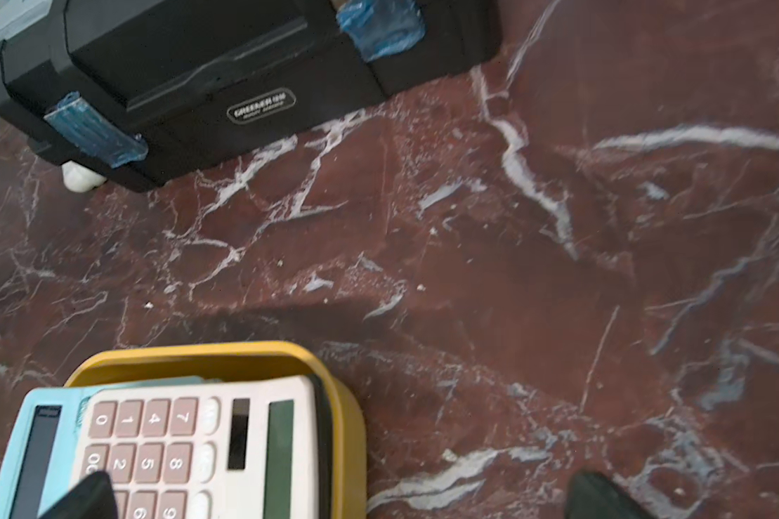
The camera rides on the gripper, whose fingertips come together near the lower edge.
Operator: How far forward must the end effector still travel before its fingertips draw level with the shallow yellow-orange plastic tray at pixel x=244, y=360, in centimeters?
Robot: ~18.0 cm.
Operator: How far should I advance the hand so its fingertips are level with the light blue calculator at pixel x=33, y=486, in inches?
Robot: ~5.6 in.
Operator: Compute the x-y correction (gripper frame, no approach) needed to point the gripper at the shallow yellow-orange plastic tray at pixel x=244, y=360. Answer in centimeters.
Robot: 6.4 cm left / 12.6 cm down.
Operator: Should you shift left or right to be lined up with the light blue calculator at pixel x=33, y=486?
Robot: Left.
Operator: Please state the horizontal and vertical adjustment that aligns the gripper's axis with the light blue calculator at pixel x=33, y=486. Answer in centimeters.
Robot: 20.0 cm left / 19.1 cm down.
